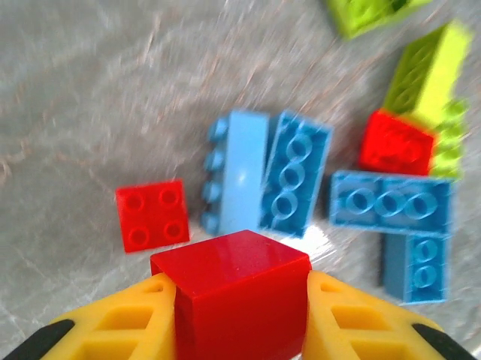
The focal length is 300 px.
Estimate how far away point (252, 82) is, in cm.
17.6
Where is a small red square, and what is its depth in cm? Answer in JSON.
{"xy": [152, 210], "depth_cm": 14.1}
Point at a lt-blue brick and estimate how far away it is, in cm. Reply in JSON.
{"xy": [236, 163], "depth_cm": 14.0}
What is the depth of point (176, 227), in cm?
14.5
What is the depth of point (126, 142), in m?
0.156
